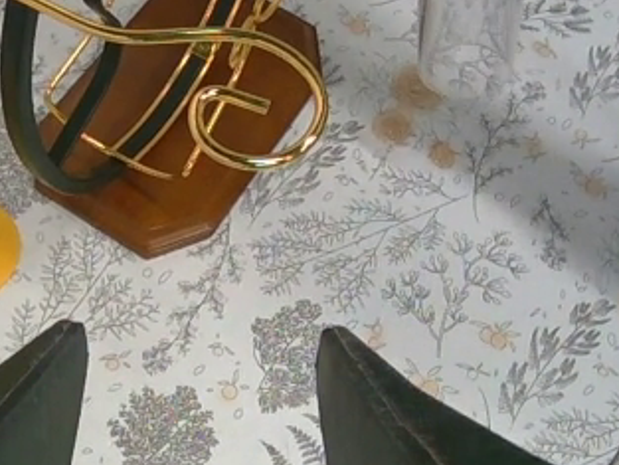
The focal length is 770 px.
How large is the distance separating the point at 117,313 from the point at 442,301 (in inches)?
8.11

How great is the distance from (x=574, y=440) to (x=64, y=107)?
38.6 centimetres

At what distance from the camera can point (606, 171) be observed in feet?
1.867

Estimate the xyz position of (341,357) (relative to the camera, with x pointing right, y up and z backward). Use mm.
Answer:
(5, -20, -127)

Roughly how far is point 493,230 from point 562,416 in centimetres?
12.6

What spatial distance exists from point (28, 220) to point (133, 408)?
140 mm

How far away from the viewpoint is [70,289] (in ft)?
1.522

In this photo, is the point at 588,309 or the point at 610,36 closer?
the point at 588,309

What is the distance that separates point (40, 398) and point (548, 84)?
545mm

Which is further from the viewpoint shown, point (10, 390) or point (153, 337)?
point (153, 337)

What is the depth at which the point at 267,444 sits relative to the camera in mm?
448

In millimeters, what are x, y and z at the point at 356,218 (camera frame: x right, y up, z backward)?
(30, 9, -519)

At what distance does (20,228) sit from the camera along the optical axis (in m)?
0.474

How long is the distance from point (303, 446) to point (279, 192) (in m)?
0.166

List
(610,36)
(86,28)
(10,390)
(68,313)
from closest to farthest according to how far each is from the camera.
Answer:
1. (10,390)
2. (86,28)
3. (68,313)
4. (610,36)

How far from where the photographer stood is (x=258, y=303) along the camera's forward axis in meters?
0.482

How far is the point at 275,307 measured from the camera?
48.3 cm

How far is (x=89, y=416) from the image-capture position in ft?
1.429

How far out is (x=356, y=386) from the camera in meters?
0.112

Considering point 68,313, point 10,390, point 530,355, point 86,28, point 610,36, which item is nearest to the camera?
point 10,390

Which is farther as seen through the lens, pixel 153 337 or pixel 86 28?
pixel 153 337

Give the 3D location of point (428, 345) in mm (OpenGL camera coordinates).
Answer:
(72, -70, -492)

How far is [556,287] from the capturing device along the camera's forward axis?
0.525 metres
